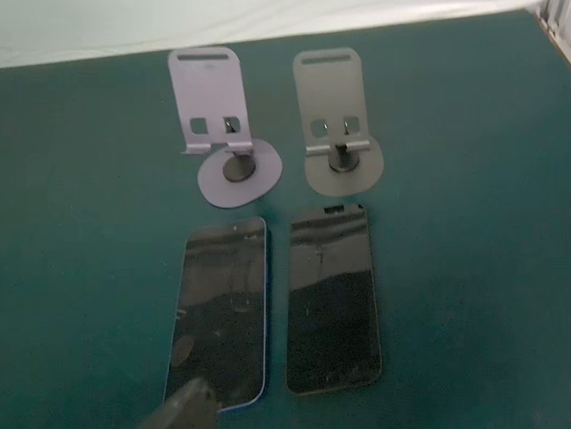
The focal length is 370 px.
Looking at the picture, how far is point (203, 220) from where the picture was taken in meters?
0.387

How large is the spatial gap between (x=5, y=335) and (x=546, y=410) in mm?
417

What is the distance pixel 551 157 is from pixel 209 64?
339mm

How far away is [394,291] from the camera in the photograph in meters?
0.295

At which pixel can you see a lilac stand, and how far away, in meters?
(218, 113), 0.353 meters

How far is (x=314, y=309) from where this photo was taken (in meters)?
0.304

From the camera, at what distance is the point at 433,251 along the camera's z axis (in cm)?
30.4

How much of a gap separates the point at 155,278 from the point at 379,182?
21.4cm

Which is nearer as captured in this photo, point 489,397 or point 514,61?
point 489,397

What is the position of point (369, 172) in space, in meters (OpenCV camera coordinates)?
(0.087, -0.040, 0.367)

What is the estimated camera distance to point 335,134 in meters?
0.331

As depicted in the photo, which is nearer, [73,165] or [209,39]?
[73,165]

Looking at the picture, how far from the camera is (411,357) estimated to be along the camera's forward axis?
0.266m

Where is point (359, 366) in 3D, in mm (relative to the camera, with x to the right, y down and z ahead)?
(56, 105, 272)

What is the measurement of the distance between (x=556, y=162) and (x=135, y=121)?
47.7 cm

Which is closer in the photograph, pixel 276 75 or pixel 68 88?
pixel 276 75

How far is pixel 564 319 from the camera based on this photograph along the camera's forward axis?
24.4cm

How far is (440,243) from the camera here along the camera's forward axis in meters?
0.307
